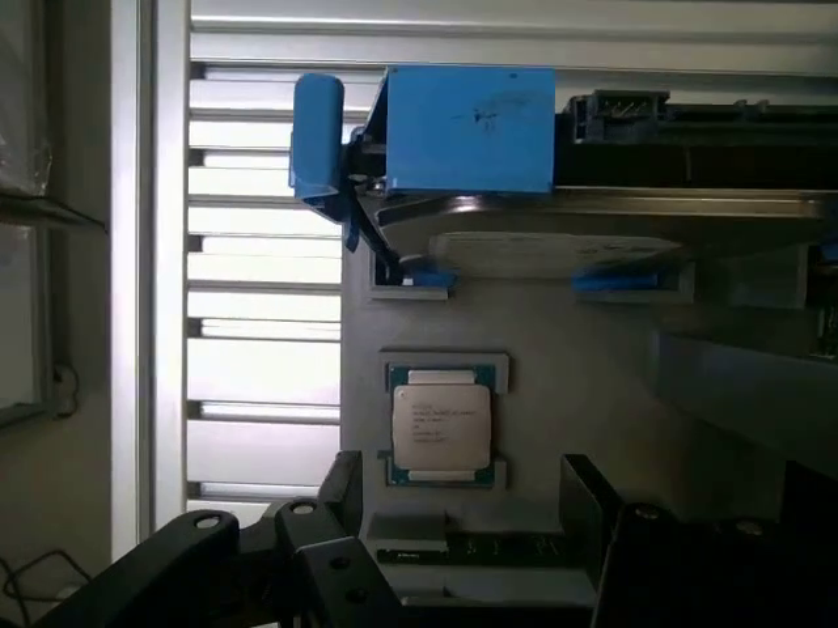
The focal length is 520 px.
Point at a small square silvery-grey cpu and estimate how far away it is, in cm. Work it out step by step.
Location: (440, 419)
Edges: (393, 428), (490, 428)
Apparent span = 490 - 393 = 97 px
Real span ≈ 4.2 cm
Depth = focal length · real span / apparent span = 520 · 4.2 / 97 = 22.5 cm
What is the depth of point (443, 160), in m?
0.079
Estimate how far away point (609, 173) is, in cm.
8.4
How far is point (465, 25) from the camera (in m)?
0.235
